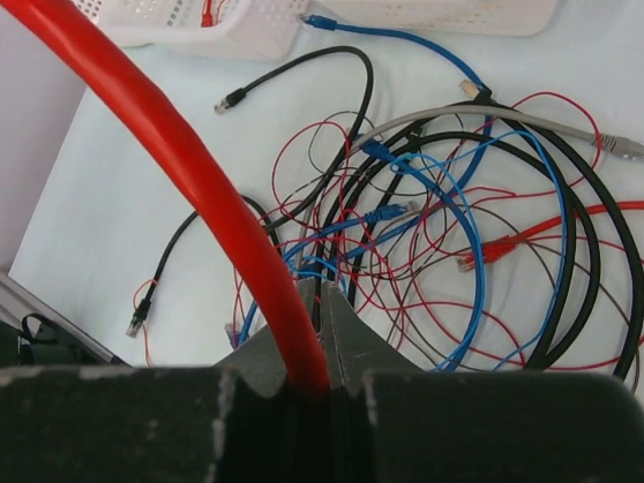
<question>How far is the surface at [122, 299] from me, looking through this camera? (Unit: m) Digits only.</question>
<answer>0.546</answer>
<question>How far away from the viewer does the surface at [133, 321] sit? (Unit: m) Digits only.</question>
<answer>0.503</answer>
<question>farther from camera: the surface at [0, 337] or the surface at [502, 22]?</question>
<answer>surface at [0, 337]</answer>
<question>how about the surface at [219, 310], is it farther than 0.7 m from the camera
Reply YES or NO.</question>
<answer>NO.</answer>
